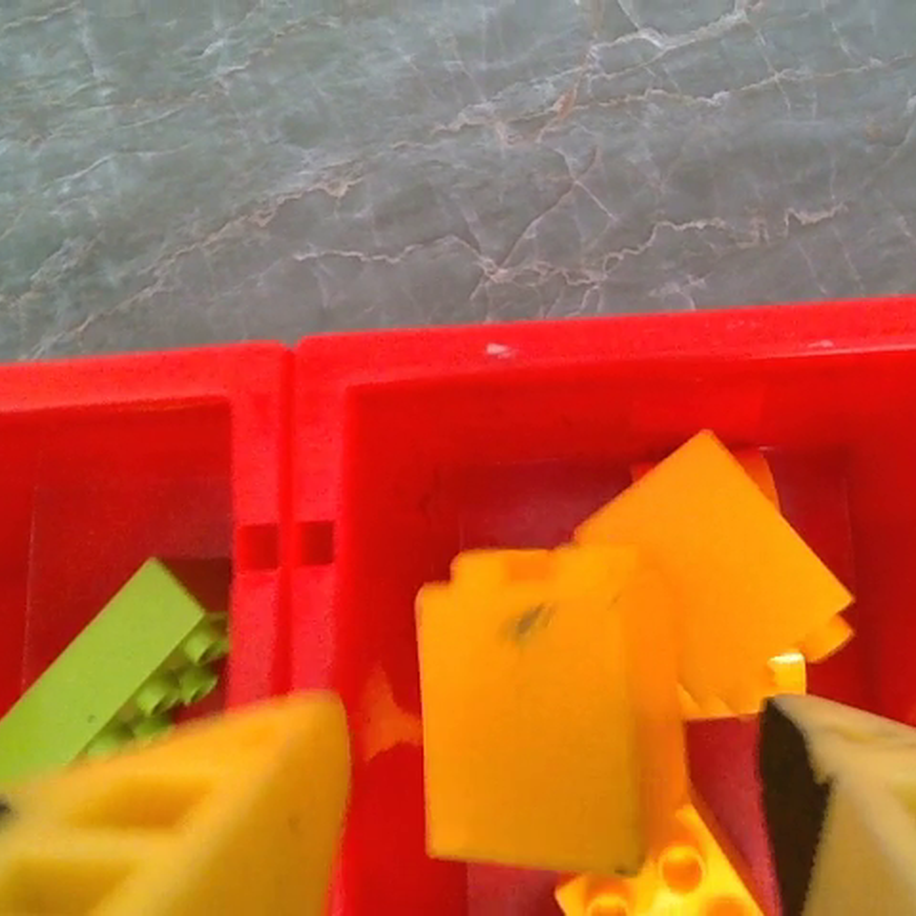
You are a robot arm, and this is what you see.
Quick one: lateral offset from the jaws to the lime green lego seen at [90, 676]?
left by 102 mm

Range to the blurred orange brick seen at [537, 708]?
109 mm

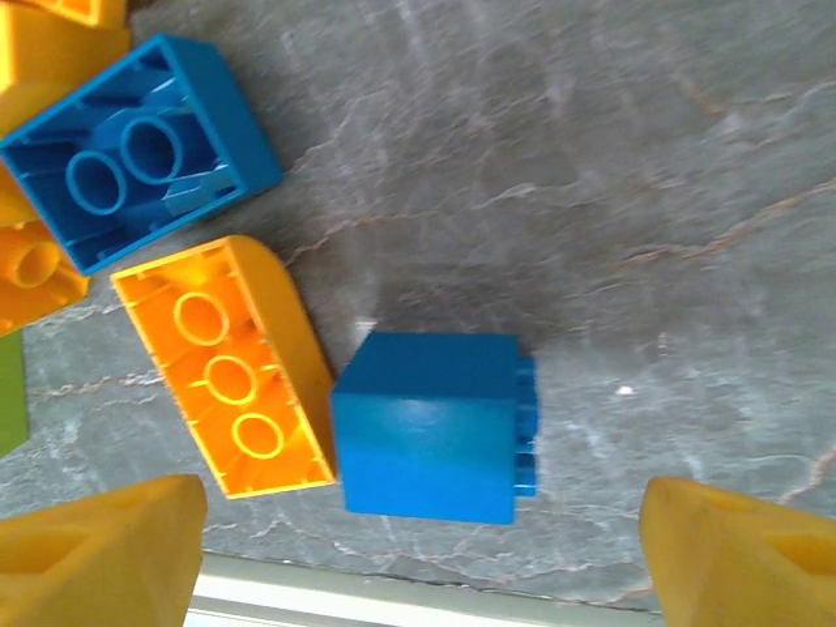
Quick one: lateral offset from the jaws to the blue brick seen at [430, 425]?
right by 1 mm

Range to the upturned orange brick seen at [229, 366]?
123 mm

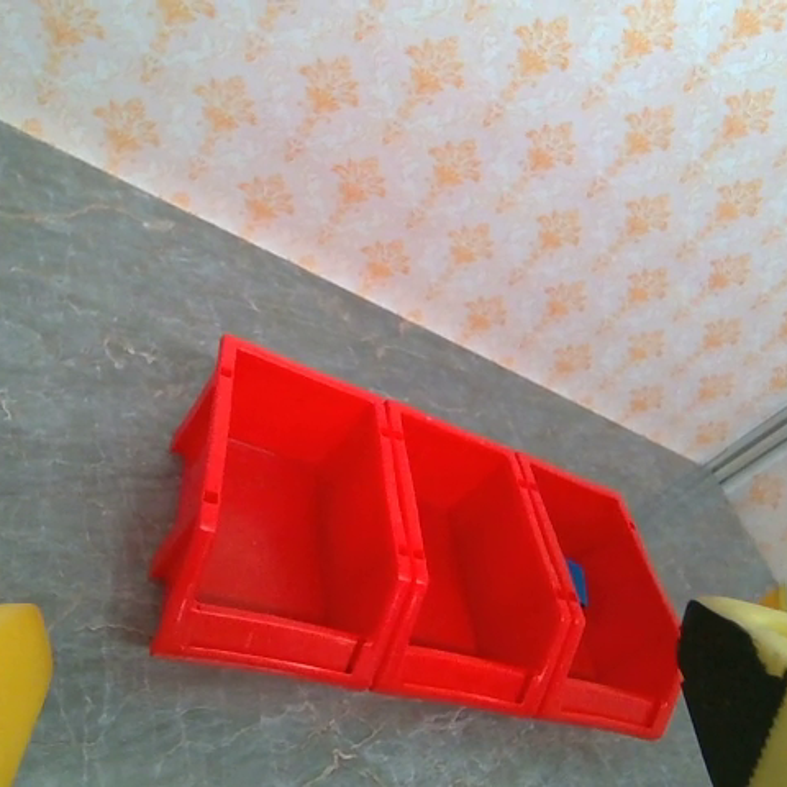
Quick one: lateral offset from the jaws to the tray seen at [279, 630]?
left by 39 mm

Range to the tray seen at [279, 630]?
319 mm

